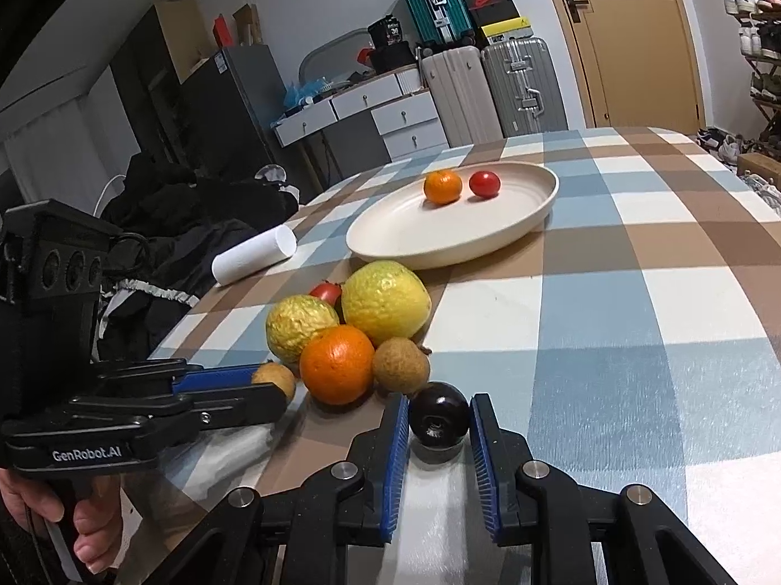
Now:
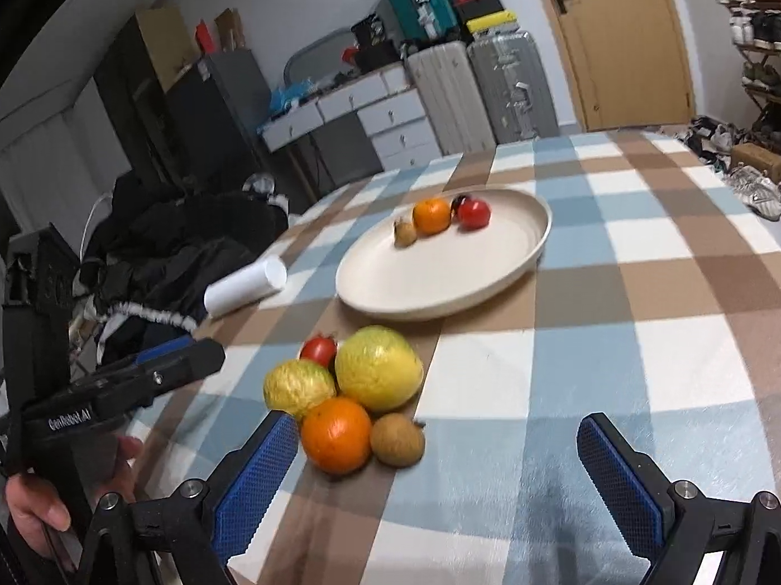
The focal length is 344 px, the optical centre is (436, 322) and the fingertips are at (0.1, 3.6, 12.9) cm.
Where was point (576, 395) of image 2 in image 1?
[587, 327]
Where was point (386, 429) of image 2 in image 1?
[390, 348]
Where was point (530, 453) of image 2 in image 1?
[541, 379]
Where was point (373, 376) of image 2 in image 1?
[380, 300]
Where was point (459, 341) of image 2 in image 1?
[467, 286]
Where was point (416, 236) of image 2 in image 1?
[427, 202]
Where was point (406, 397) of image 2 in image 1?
[413, 329]
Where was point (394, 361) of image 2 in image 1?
[403, 287]
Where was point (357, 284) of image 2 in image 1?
[366, 237]
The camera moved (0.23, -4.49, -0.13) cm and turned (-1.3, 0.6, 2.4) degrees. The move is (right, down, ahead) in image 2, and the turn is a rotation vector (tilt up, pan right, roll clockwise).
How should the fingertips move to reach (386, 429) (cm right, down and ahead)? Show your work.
Same point in image 1: (390, 348)
Lens distortion: small
Corrected for the turn = (390, 348) rotated by (1.3, -0.6, -2.4) degrees = (387, 342)
Shift in y = 342 - 429 = -87 px
Pixels from centre = 342 - 322 = 20 px
Depth = (focal length × move down - pixels from centre × move ahead) / shift = (344 × (-4.49) - 20 × (-0.13)) / (-87) = (-1544.56 - (-2.6)) / (-87) = -1541.96 / (-87) = 17.7 cm
Right of the camera ≈ -2.7 cm
Down from the camera ≈ 5.8 cm
Offset = (right, down, depth) - fingertips = (-2.7, 5.8, 17.7) - (0.1, 3.6, 12.9) = (-2.8, 2.2, 4.8) cm
Is that point where the fingertips would close? no
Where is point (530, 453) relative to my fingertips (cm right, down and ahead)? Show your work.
Same point in image 1: (541, 379)
Lens distortion: too large to triangulate
Depth ≈ 16.2 cm
Right of the camera ≈ 4.8 cm
Down from the camera ≈ 6.7 cm
Offset = (right, down, depth) - fingertips = (4.8, 6.7, 16.2) - (0.1, 3.6, 12.9) = (4.7, 3.1, 3.3) cm
Is that point where the fingertips would close? no
